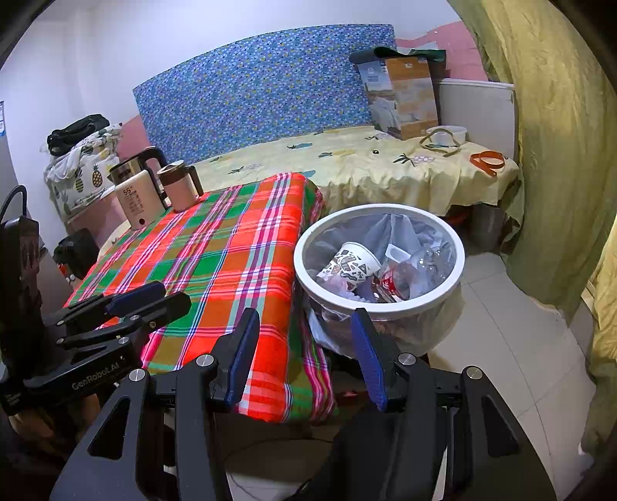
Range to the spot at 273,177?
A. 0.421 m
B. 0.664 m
B.
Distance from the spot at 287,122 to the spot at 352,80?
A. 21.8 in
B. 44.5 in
A.
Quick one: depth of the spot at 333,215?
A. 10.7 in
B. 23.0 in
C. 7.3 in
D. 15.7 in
D.
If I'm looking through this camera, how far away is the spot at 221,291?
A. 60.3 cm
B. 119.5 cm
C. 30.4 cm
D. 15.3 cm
C.
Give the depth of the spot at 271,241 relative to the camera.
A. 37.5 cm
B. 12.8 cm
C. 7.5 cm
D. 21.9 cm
A.
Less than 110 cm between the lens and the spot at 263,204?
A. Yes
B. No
A.
